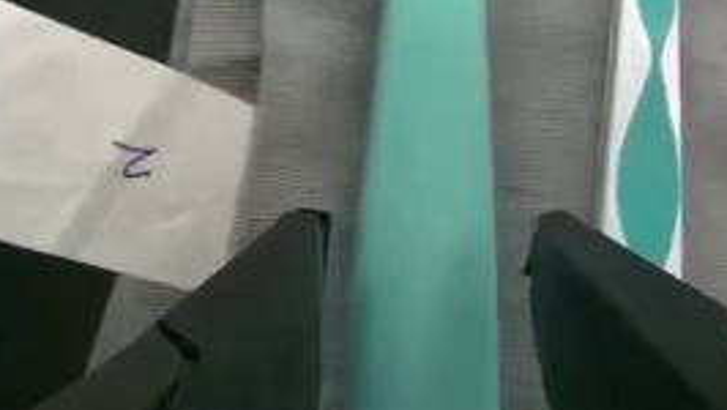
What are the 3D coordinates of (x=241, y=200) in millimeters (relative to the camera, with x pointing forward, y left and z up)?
(119, 16, 1)

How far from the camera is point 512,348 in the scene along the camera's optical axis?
0.121 metres

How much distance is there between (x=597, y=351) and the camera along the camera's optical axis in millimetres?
84

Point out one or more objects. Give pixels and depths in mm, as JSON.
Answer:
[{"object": "teal-and-white handle", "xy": [643, 143], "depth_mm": 125}, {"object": "teal-handled utensil", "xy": [422, 113], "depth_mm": 119}, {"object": "white paper tag", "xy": [80, 143], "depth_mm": 108}]

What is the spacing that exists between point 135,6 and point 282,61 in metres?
0.029

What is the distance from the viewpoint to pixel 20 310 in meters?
0.128

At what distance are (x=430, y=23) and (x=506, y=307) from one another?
0.040m

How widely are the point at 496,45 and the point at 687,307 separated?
60 millimetres

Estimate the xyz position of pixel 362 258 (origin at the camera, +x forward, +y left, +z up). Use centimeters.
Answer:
(11.7, 0.0, -0.7)

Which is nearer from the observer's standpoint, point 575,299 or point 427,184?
point 575,299

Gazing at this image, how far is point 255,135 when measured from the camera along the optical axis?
0.396 feet

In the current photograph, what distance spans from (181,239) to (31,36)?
3.1cm

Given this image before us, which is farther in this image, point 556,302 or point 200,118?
point 200,118

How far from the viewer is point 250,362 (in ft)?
0.232

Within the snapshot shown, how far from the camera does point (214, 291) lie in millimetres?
84

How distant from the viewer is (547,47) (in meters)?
0.129

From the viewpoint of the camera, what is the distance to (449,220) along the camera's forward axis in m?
0.117
